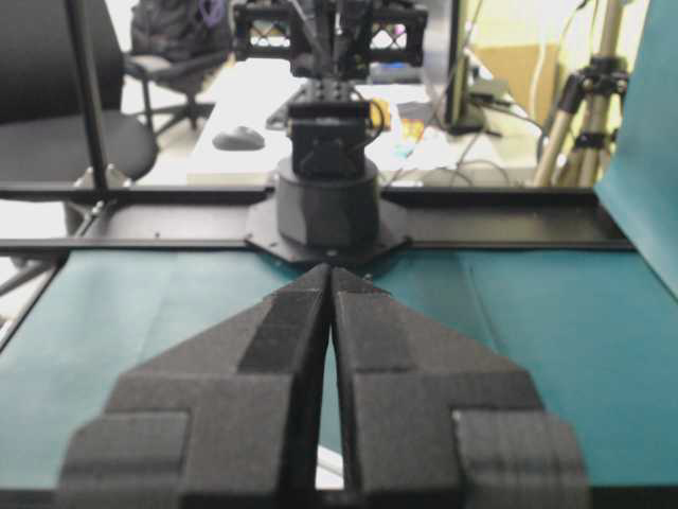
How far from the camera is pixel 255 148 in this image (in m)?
1.155

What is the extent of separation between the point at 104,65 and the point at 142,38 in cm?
133.6

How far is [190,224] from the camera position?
756mm

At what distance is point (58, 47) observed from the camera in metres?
1.525

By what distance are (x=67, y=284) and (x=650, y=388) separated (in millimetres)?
509

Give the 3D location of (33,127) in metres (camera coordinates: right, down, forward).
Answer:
(-0.679, -0.308, 1.550)

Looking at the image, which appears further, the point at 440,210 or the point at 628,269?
the point at 440,210

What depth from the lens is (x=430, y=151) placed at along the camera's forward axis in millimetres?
1123

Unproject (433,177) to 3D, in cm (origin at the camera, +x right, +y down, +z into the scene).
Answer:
(14.7, -12.9, 102.4)

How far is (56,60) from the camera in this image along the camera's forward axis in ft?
5.030

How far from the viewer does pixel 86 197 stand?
2.641ft

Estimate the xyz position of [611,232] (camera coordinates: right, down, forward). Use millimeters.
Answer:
(296, -34, 736)

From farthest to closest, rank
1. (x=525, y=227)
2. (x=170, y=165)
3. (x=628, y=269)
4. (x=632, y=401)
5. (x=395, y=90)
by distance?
(x=170, y=165) > (x=395, y=90) > (x=525, y=227) > (x=628, y=269) > (x=632, y=401)

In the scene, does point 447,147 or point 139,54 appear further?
point 139,54

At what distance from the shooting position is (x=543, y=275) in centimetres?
65.7

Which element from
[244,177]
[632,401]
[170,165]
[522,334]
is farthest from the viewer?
[170,165]

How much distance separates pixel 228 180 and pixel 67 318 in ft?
1.682

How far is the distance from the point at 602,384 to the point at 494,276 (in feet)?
0.551

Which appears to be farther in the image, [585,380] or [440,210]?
[440,210]

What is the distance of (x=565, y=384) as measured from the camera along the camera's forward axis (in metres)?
0.513

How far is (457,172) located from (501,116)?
1.139ft

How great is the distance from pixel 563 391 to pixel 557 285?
6.17 inches

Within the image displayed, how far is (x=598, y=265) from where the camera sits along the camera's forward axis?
674 mm
